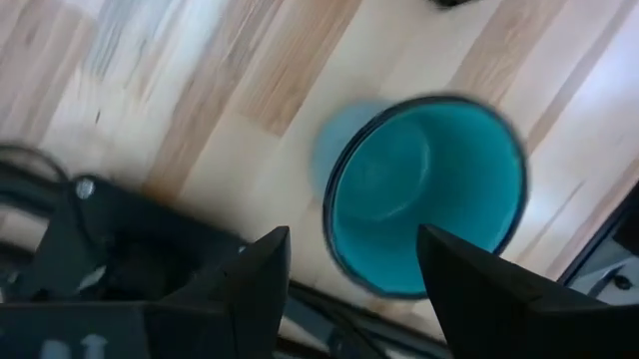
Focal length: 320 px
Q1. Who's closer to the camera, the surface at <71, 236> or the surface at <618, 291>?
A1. The surface at <71, 236>

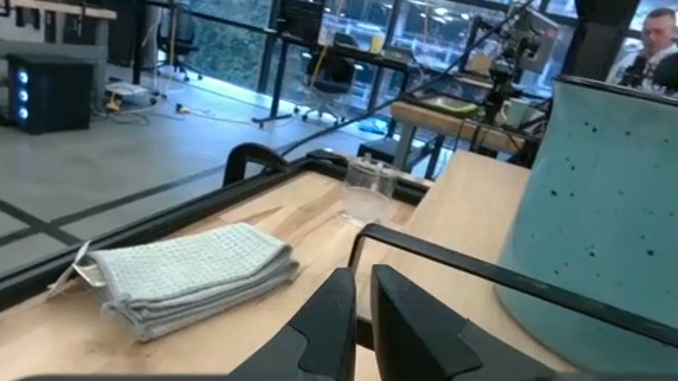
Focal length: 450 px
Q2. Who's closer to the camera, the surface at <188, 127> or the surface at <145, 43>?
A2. The surface at <188, 127>

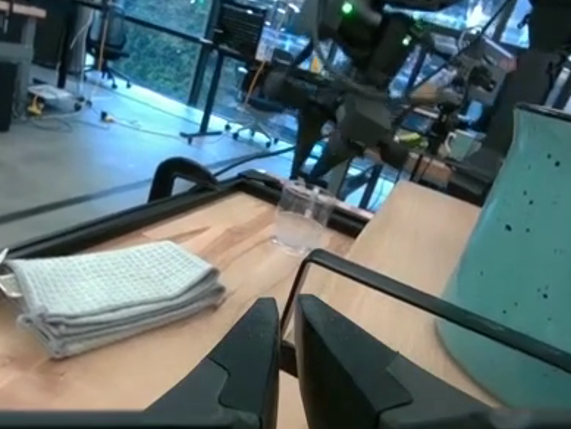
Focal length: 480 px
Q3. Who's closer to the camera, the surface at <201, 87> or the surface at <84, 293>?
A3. The surface at <84, 293>

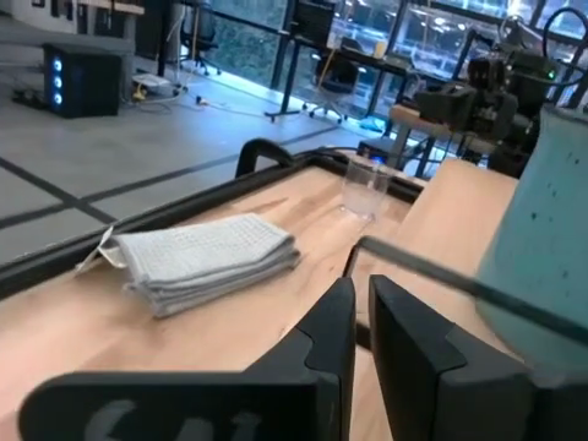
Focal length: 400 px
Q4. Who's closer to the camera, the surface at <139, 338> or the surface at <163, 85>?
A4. The surface at <139, 338>

